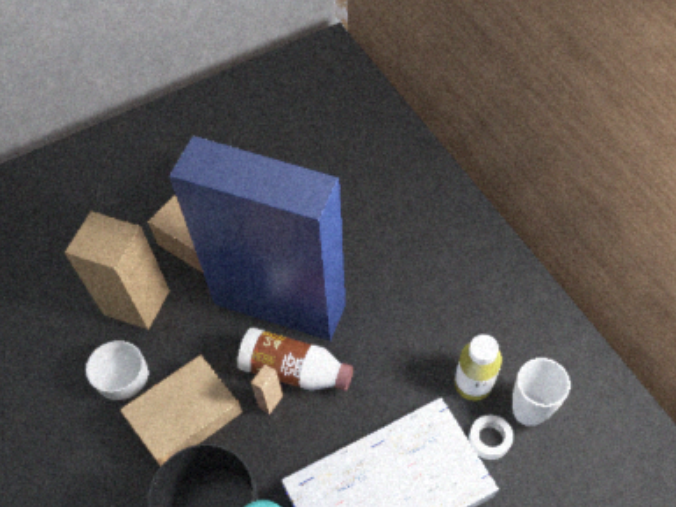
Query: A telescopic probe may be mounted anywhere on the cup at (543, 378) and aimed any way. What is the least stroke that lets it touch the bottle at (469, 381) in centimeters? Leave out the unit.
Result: 2.3
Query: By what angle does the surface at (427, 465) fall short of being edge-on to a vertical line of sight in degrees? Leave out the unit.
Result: 90
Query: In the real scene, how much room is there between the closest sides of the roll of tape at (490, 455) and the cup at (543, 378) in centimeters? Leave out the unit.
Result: 1.5
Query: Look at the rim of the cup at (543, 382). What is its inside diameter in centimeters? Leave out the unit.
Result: 5.4
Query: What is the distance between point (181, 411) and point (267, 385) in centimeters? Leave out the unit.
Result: 10.9
